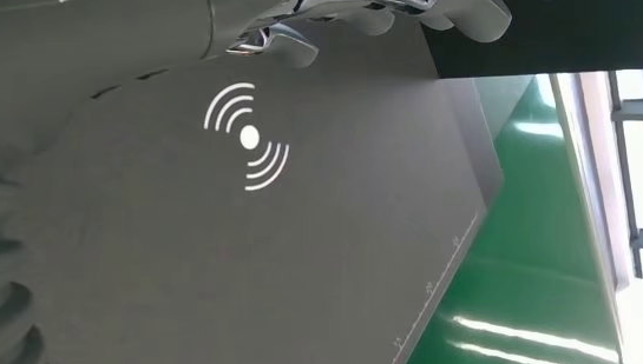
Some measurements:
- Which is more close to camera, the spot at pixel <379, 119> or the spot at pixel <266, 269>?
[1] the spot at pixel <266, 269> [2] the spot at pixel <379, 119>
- 1
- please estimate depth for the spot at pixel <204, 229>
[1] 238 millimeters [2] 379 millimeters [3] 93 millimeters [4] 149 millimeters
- 1
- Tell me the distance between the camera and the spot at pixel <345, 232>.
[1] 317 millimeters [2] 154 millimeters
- 1
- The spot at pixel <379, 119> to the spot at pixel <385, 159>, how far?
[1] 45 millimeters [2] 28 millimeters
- 2
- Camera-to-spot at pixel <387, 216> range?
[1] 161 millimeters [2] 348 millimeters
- 2
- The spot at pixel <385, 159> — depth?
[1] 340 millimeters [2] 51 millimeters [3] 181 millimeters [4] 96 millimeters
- 1
